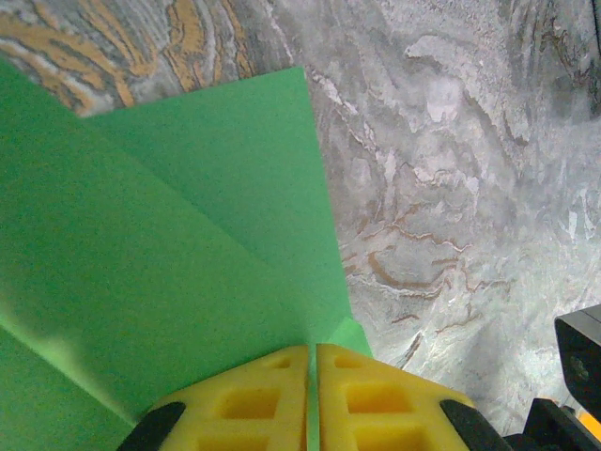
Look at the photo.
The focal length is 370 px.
Estimate the distance between the camera and point <579, 346>. Answer in cm. Answer in a sentence. Answer: From the lens, point <579, 346> is about 15.2 cm away.
Tell me the distance from the viewpoint to point <224, 61>. Answer in cm. Answer in a sentence. Answer: Point <224, 61> lies at roughly 6.9 cm from the camera.
Quick one: point <286, 178> or point <388, 172>, which is farther out from the camera? Answer in a sentence. Answer: Given point <388, 172> and point <286, 178>, the farther one from the lens is point <388, 172>.
Which is the more faraway one, point <217, 13> or point <417, 224>? Answer in a sentence. Answer: Out of point <217, 13> and point <417, 224>, the one further from the camera is point <417, 224>.
How far off is point <173, 231> from whoever took this picture? Answer in cm. Answer in a sentence. Answer: From the viewpoint of this photo, point <173, 231> is 6.5 cm away.
